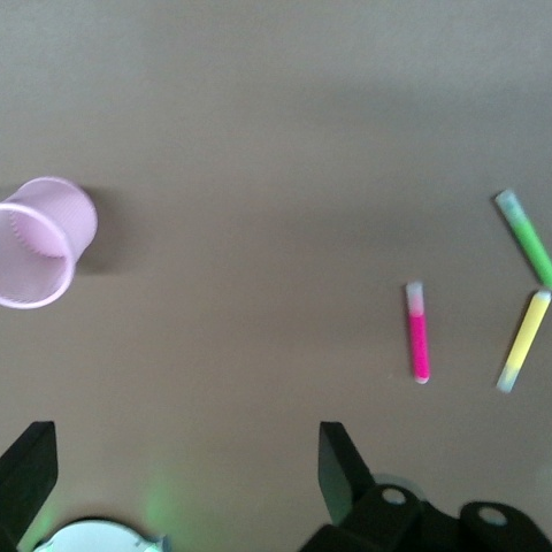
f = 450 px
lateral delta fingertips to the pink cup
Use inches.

7.1 inches left.

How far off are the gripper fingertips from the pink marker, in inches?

Around 15.2 inches.

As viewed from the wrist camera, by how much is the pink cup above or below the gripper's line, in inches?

2.9 inches up.

